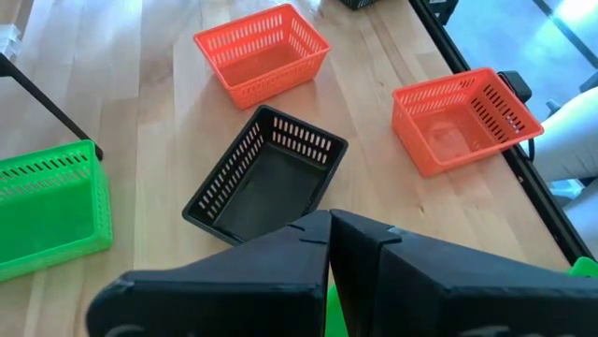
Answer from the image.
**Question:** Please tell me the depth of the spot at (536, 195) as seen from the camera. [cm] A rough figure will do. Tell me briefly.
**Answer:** Somewhere near 38 centimeters.

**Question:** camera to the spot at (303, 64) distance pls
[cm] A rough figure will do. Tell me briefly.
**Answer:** The depth is 40 centimeters.

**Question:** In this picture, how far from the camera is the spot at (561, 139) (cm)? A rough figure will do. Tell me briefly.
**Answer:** Looks like 76 centimeters.

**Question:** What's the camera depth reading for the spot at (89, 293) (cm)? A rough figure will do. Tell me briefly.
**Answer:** Depth: 29 centimeters.

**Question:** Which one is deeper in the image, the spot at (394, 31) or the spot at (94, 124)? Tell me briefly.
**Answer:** The spot at (394, 31) is deeper.

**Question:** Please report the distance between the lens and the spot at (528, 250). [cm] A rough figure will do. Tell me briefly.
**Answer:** The spot at (528, 250) sits about 35 centimeters away.

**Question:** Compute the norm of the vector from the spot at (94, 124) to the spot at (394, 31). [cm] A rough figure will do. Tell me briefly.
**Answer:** roughly 48 centimeters

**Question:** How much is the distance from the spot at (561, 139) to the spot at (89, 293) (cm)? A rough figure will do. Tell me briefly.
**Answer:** About 101 centimeters apart.

